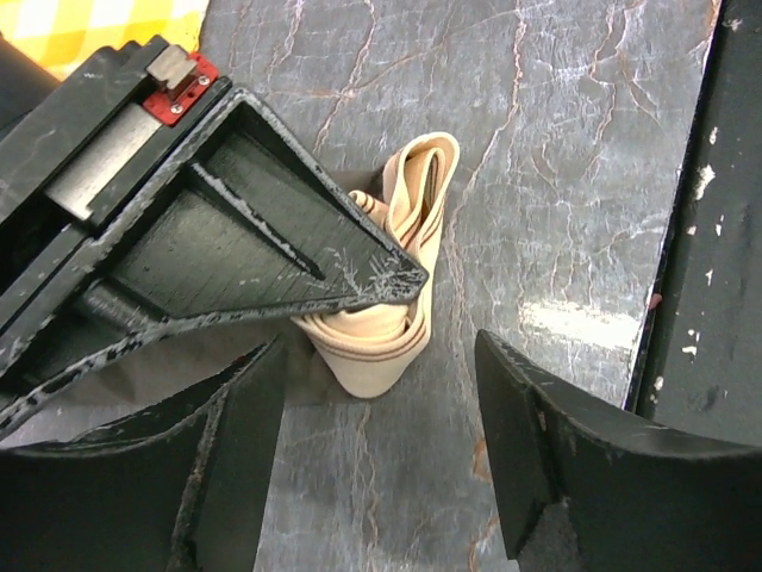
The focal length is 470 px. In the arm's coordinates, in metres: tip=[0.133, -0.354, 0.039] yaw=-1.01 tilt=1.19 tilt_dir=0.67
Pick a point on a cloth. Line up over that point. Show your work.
Cloth: pixel (369, 344)
Where the gripper would land: (382, 346)
Gap right in the picture ≈ -0.003 m
Gap up in the picture ≈ -0.001 m
Picture right, in the arm's axes = (cos(yaw), sin(yaw)) = (cos(-1.01), sin(-1.01)) = (0.532, -0.847)
Picture up, in the arm's axes = (-sin(yaw), cos(yaw)) = (0.847, 0.532)
Move = gap right · picture right + gap up · picture up = -0.003 · (0.532, -0.847) + (-0.001) · (0.847, 0.532) = (-0.002, 0.002) m
New position = tip + move = (0.133, -0.354) + (-0.002, 0.002) = (0.131, -0.352) m
Distance to move = √((-0.002)² + 0.002²) = 0.003 m
Lined up to begin with (within 0.02 m)? 0.003 < 0.02, so yes
